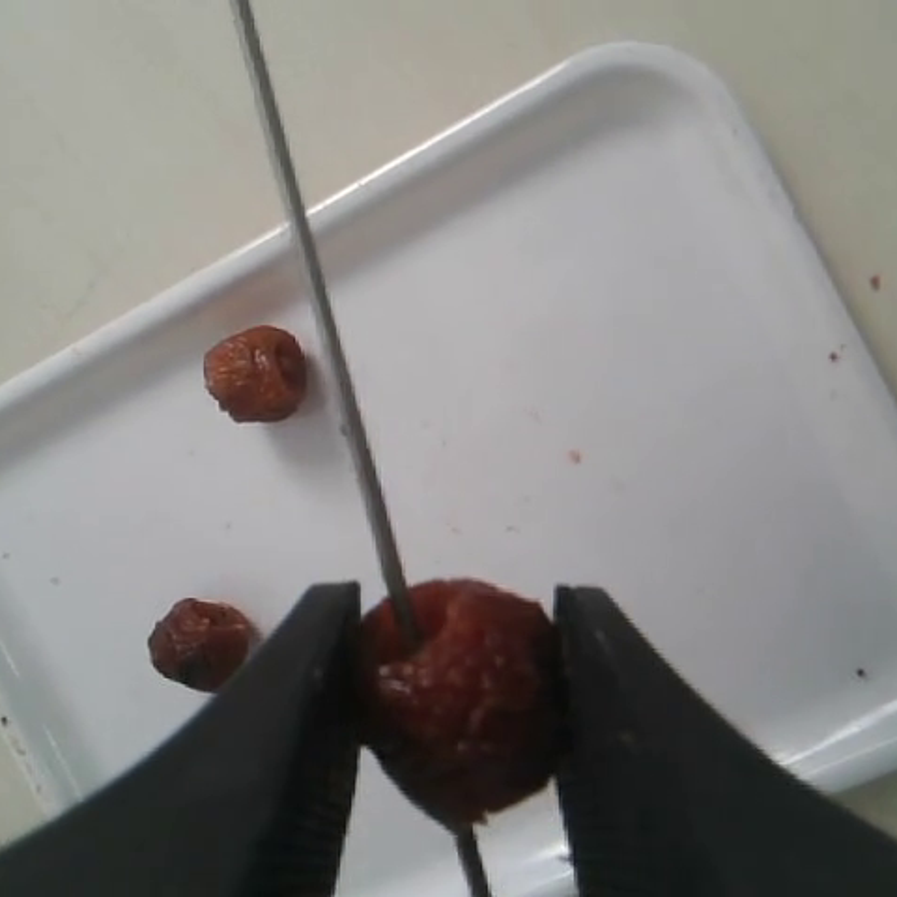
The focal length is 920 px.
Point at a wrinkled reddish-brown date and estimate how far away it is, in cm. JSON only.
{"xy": [464, 709], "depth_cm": 10.0}
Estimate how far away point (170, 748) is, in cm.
7.9
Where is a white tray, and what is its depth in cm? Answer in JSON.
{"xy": [621, 391], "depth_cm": 24.0}
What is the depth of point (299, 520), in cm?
25.7
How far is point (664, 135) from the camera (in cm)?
23.3
